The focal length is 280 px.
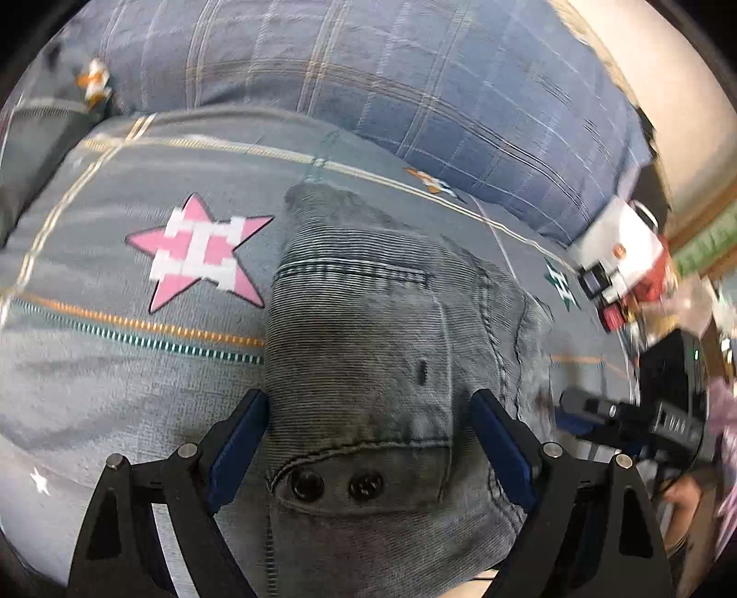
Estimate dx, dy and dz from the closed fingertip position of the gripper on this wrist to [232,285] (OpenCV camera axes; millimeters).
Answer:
(-80, -52, 24)

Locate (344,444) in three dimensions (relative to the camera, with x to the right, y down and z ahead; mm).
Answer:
(-8, 47, 96)

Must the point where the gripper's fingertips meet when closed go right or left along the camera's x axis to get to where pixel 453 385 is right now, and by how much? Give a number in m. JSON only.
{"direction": "right", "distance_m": 0.039}

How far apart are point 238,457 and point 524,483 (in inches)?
3.49

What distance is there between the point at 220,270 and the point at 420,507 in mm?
166

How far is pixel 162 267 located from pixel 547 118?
1.821ft

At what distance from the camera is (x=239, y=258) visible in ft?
0.541

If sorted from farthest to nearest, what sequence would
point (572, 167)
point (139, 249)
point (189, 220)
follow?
1. point (572, 167)
2. point (189, 220)
3. point (139, 249)

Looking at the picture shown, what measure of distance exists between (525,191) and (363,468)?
52.5cm

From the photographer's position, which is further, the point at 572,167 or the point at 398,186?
the point at 572,167

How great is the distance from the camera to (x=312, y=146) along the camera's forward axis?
0.876 ft

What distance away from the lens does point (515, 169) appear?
39.0cm

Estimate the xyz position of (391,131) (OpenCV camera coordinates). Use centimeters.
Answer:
(3.2, -25.0, 32.9)

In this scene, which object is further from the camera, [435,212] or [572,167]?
[572,167]

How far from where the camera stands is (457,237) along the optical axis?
0.280 meters

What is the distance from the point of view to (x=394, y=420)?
10.4cm

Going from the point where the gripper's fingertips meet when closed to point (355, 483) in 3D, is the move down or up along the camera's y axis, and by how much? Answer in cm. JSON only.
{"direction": "down", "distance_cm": 2.9}

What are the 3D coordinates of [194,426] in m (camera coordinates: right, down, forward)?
(-0.085, 0.055, 0.112)

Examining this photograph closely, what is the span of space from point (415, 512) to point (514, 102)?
500 mm

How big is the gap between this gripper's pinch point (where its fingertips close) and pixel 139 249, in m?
0.167

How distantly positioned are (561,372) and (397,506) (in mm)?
260

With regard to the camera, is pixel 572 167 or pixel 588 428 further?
pixel 572 167

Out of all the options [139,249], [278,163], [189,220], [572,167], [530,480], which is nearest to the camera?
[530,480]

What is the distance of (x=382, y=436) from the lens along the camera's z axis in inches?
3.95

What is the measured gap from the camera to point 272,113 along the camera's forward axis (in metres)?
0.263

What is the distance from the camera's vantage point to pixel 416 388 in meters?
0.113

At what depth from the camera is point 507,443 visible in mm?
78
